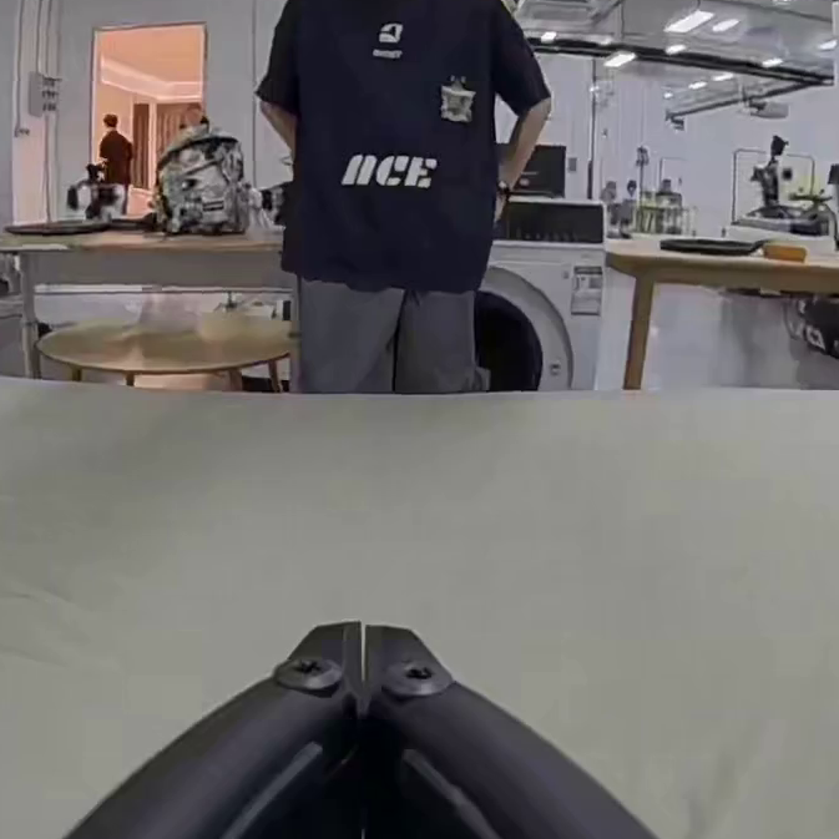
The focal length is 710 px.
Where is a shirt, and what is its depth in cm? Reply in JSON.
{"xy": [390, 71], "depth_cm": 126.4}
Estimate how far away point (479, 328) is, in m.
1.518
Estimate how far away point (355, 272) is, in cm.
126.2
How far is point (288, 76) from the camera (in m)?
1.306
